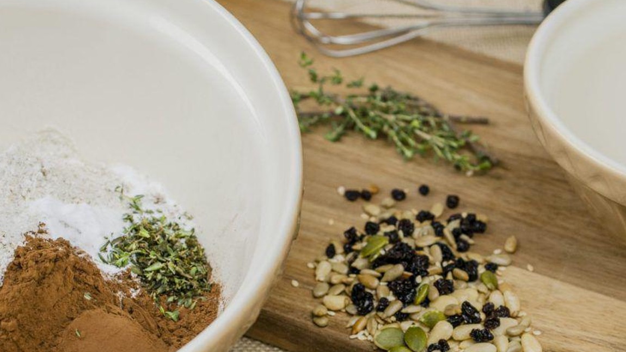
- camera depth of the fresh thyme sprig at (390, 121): 79 cm
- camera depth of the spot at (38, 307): 61 cm
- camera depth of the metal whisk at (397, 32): 86 cm
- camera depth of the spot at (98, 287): 63 cm
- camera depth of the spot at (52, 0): 70 cm
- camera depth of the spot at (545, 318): 70 cm
